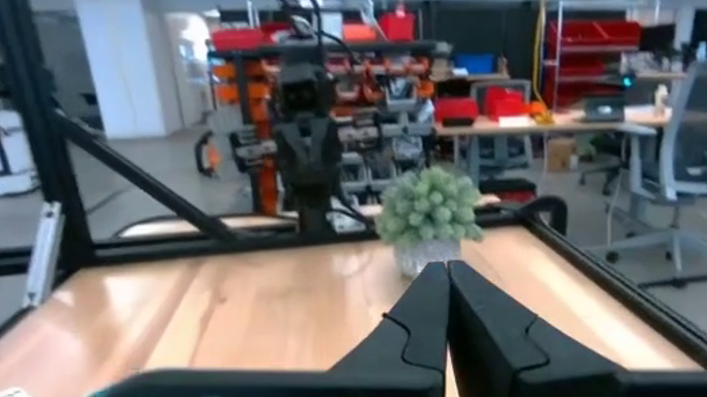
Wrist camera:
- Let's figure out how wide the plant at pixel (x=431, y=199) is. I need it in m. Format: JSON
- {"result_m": 0.122}
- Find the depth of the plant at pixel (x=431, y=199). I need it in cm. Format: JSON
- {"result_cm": 54.2}
